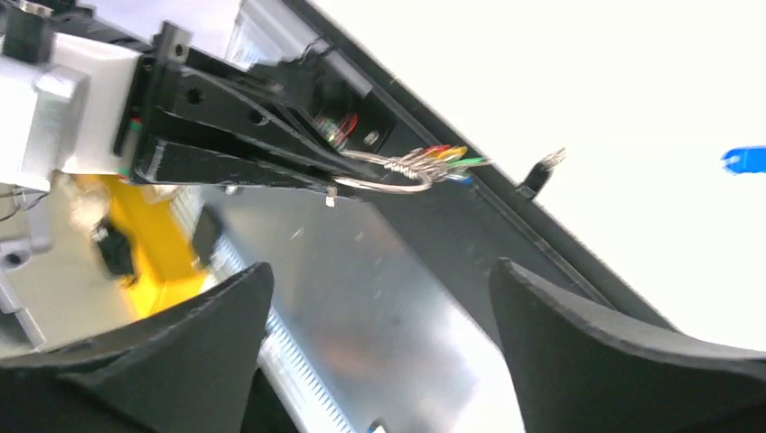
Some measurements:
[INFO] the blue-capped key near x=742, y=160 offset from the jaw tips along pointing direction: 0.15 m
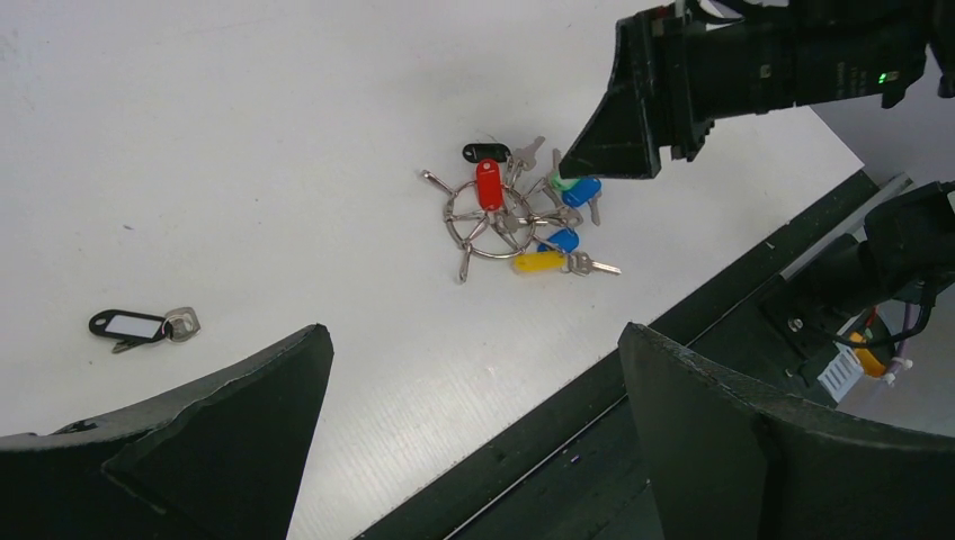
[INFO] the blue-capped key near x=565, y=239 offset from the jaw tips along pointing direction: 0.24 m
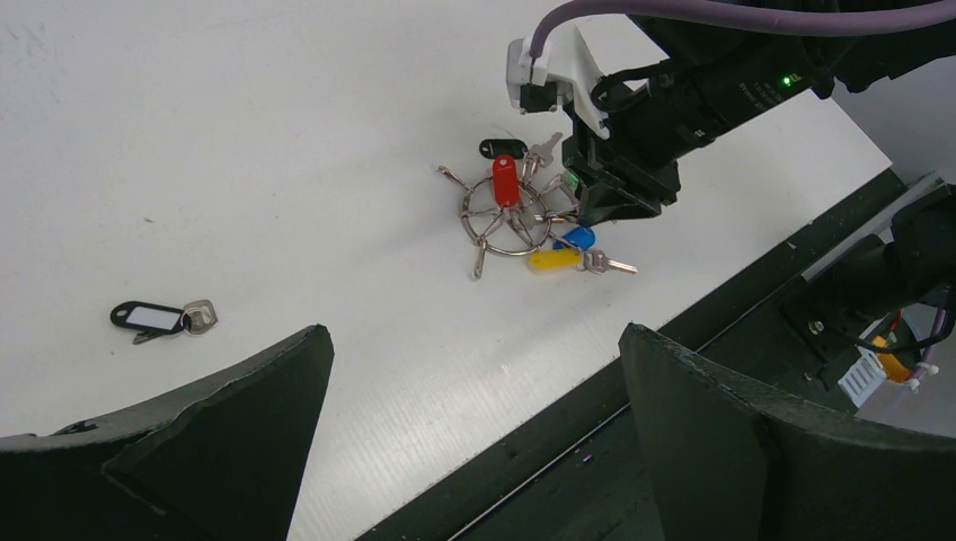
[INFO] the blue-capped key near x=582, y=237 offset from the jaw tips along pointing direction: 0.24 m
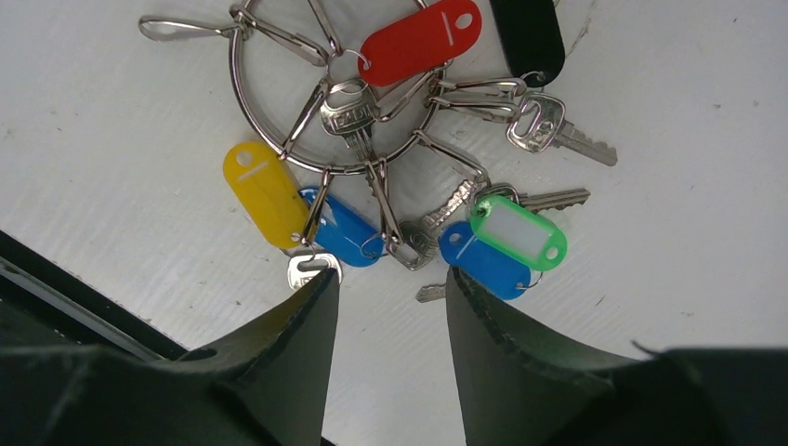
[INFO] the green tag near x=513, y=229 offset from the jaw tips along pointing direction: 0.03 m
